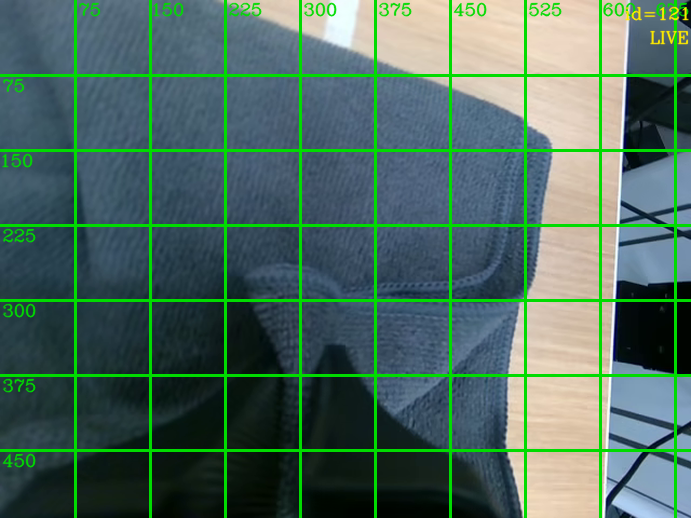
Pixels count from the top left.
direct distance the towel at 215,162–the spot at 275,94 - 0.033 metres
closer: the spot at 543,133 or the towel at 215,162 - The towel at 215,162
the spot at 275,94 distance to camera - 0.147 metres
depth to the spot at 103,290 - 0.122 metres
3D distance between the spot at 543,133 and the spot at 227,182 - 0.146 metres
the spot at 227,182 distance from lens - 0.139 metres
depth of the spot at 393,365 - 0.138 metres
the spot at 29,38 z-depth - 0.124 metres
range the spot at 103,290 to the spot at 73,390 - 0.029 metres
